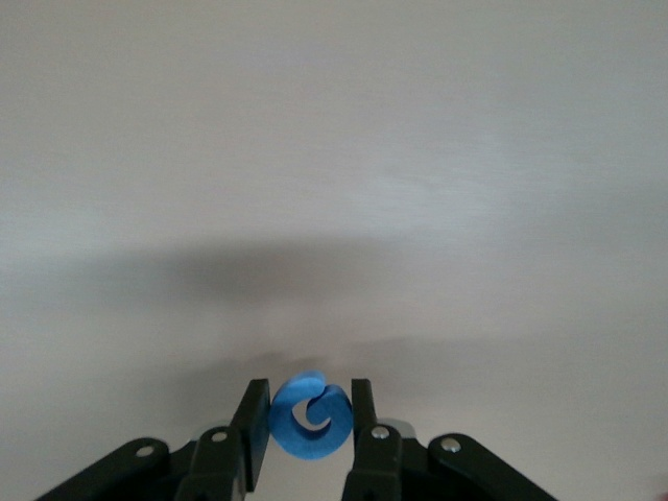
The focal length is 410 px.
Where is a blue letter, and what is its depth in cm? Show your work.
Pixel: (310, 419)
Edges: (281, 388), (340, 447)
Size in pixels = √((340 - 281)² + (447 - 388)²) = 83 px
Real size ≈ 3.1 cm
Distance from the camera = focal length × real size / size in pixels = 410 × 3.1 / 83 = 15.3 cm
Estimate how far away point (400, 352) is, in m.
0.20
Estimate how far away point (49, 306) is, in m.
0.20
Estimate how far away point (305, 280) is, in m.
0.20
